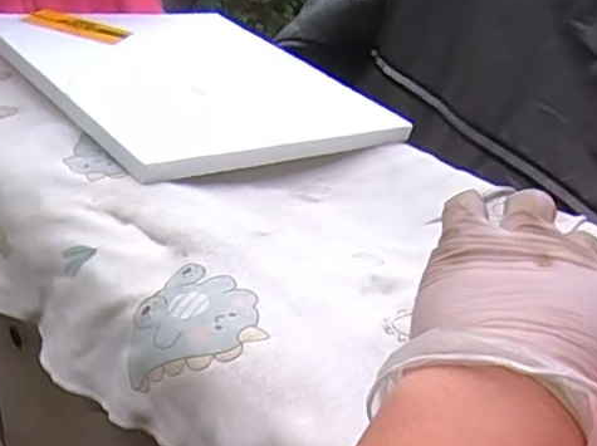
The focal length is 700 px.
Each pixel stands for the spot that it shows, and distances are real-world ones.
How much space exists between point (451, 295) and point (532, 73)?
0.615 m

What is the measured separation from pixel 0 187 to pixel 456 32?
0.599 metres

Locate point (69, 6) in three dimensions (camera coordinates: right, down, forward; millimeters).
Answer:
(-223, -211, 682)

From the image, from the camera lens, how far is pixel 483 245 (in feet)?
0.891

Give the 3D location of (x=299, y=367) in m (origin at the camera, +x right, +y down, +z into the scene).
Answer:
(0.001, 0.065, 0.311)

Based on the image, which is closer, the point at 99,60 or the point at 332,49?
the point at 99,60

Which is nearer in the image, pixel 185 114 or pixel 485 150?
pixel 185 114

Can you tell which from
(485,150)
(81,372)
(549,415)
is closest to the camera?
(549,415)

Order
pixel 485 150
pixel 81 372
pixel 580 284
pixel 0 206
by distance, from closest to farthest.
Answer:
pixel 580 284
pixel 81 372
pixel 0 206
pixel 485 150

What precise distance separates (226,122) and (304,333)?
232mm

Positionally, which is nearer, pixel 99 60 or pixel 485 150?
pixel 99 60

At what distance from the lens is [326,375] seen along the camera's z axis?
306 mm

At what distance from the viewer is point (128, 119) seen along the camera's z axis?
48.2cm

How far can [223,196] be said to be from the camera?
45.6 cm

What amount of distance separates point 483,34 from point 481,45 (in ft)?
0.042

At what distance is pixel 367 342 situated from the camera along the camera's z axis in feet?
1.057

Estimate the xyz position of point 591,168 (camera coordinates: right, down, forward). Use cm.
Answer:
(30.9, -5.7, 74.1)

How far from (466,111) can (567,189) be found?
16.0cm

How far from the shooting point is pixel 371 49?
38.52 inches

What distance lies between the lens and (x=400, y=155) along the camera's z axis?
0.573m

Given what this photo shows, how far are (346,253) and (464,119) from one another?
0.494m

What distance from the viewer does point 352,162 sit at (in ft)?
1.825

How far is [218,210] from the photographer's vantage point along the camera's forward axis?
0.429 m
